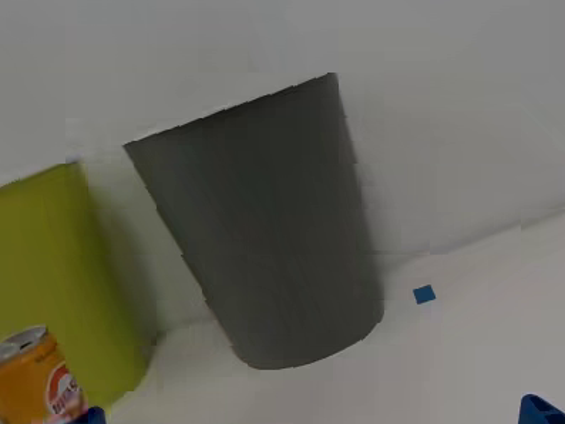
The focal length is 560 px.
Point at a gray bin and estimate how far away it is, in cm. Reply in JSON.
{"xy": [268, 228], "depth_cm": 44.6}
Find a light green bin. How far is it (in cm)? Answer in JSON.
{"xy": [39, 275], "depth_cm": 48.3}
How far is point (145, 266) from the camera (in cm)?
66.0
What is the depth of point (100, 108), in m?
0.594
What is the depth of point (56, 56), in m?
0.573
